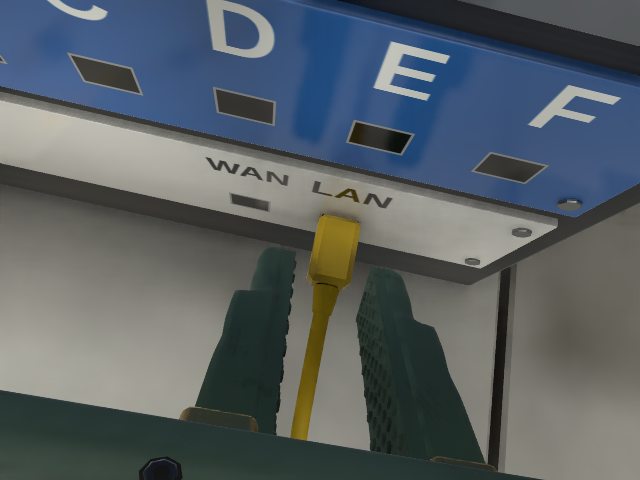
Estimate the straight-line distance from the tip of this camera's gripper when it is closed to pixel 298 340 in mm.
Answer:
68

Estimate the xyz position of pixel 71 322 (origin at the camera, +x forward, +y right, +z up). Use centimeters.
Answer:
(20.2, -10.5, -3.5)

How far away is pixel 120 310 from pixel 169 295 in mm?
21

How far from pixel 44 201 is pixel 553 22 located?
21.6 cm

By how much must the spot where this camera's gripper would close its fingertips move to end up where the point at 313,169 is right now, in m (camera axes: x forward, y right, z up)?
(-0.016, -0.004, 0.035)

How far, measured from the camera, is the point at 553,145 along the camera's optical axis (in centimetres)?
10.3

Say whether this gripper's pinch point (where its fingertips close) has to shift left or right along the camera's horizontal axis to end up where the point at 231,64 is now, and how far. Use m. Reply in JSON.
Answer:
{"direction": "left", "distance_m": 0.020}

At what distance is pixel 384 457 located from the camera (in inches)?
2.50

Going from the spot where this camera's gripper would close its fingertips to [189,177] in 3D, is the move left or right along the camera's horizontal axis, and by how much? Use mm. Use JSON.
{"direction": "left", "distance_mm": 45}

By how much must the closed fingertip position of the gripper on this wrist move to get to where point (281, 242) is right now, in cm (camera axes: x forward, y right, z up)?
(6.5, -2.0, 1.3)

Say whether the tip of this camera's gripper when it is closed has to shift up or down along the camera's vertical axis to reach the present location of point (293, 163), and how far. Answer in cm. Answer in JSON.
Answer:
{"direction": "up", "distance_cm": 3.6}

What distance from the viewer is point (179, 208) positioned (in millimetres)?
198

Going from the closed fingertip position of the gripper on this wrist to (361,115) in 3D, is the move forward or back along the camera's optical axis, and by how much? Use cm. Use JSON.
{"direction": "back", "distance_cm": 4.7}

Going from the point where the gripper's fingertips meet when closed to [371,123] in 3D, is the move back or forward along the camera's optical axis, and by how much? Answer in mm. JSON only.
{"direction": "back", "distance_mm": 44}

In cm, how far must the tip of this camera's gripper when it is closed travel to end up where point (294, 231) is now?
5.2

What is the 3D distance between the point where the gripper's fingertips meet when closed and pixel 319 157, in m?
0.044

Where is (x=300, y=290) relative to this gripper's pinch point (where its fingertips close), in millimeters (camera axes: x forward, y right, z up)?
(66, -11, -9)

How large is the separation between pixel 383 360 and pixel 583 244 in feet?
0.592

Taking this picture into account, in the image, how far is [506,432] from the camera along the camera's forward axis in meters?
0.211

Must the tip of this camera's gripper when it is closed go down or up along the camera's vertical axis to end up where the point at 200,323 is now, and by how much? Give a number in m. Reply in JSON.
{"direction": "down", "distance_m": 0.022}
